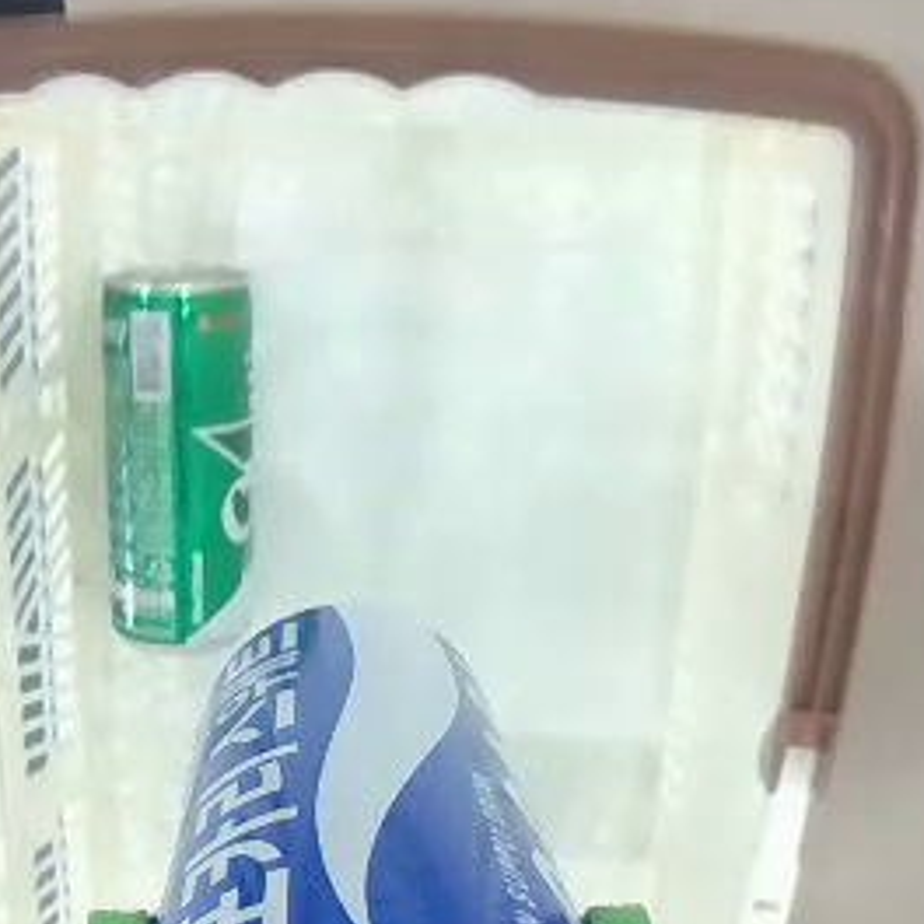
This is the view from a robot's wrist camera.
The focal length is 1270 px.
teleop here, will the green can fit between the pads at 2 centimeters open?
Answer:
No
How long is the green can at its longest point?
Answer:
About 12.9 centimeters
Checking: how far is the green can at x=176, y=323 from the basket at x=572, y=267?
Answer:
About 13.6 centimeters
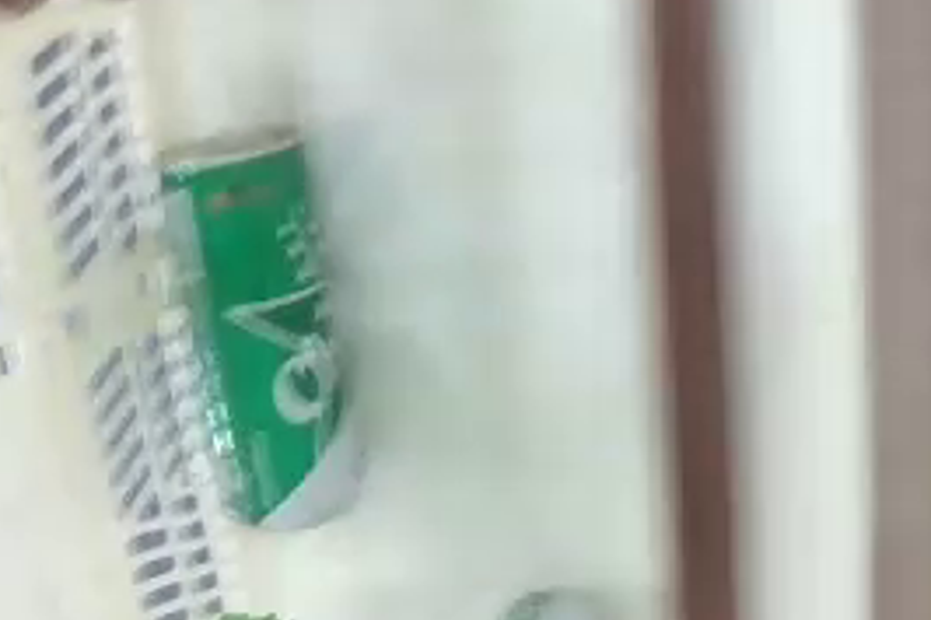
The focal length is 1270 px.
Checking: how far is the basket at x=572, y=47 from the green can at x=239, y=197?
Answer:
About 11.3 centimeters
